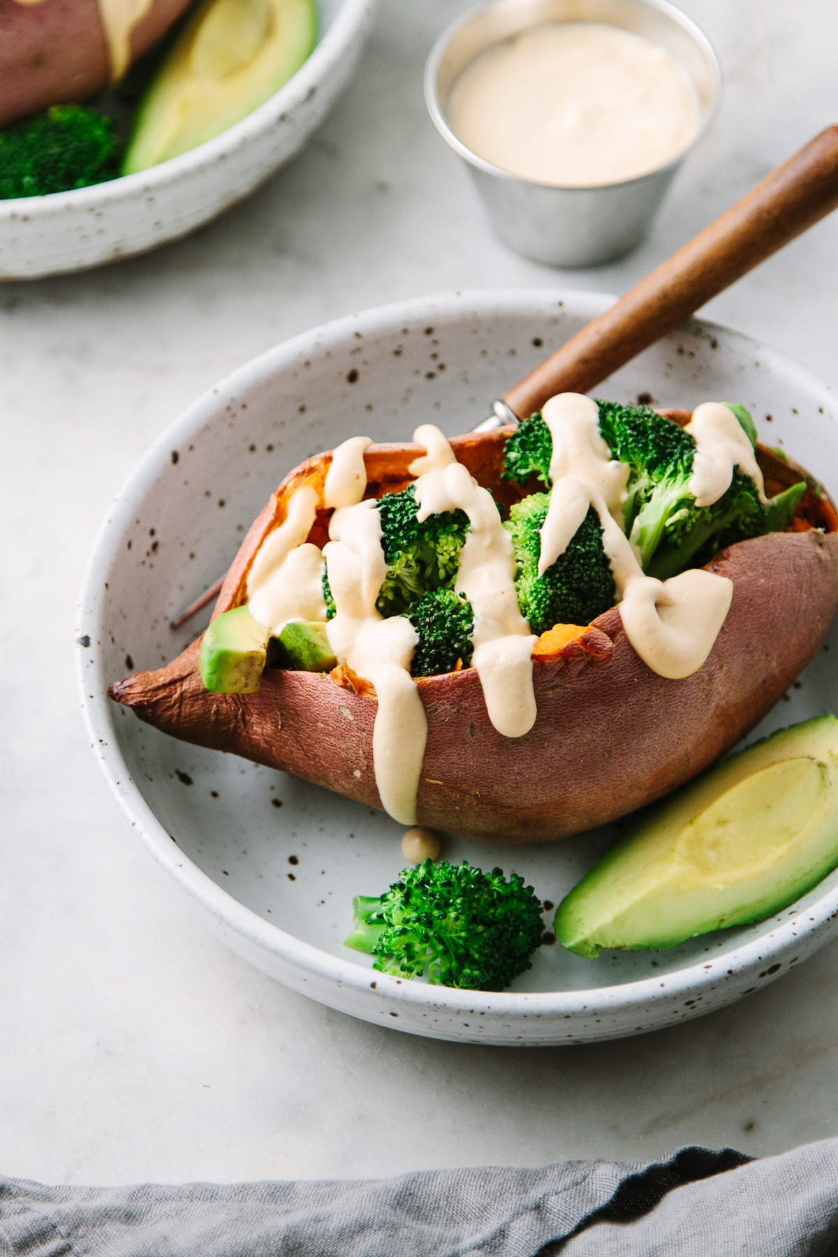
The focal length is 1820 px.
Is the camera more than 71 centimeters away from the broccoli loose floret in bowl @ <451, 925>?
=> Nope
camera to the avocado slice @ <234, 653> distance pls
Answer in cm. No need to be exact. Leave out the unit.
=> 41
Taking depth into account, what's the distance between the spot at <526, 40> and the broccoli loose floret in bowl @ <451, 925>? Answer in cm. No need to be exact. Leave out the unit.
=> 29
Depth-wise, the spot at <43, 880> or the spot at <526, 40>: which comes first?
=> spot at <43, 880>
Depth estimate for the spot at <731, 841>, please. Answer in cm. No need to be exact. Leave out the unit.
=> 42
Give me the depth of the spot at <497, 852>. Answer in cm. No need to be exact. Leave out the unit.
=> 45
